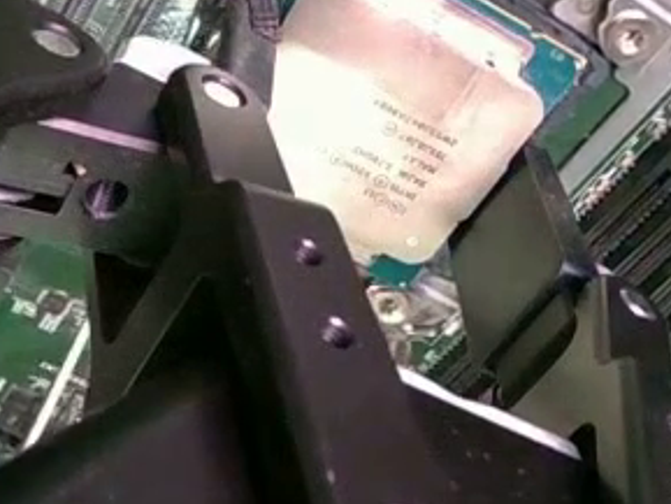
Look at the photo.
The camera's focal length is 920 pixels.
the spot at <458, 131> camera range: 0.150 m
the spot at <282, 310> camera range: 0.080 m
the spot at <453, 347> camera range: 0.200 m
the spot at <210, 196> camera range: 0.096 m
